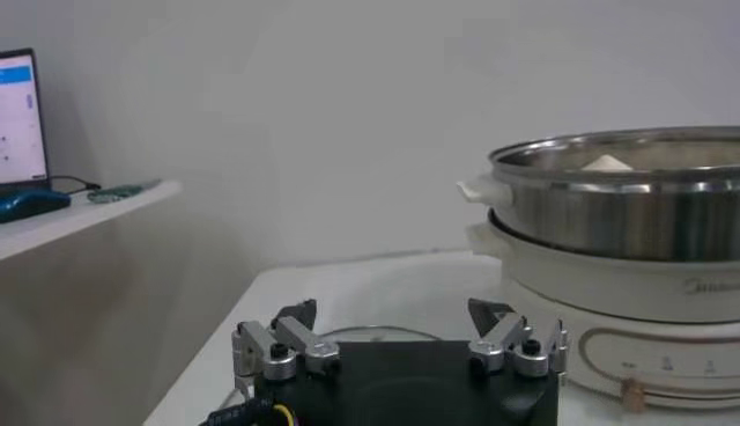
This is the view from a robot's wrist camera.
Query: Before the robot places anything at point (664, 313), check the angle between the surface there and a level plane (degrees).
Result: 83 deg.
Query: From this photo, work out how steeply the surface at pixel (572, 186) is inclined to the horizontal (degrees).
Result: 88 deg.
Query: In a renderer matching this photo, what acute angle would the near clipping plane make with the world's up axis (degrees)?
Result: 15 deg.
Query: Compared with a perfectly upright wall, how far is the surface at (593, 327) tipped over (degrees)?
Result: 7 deg.
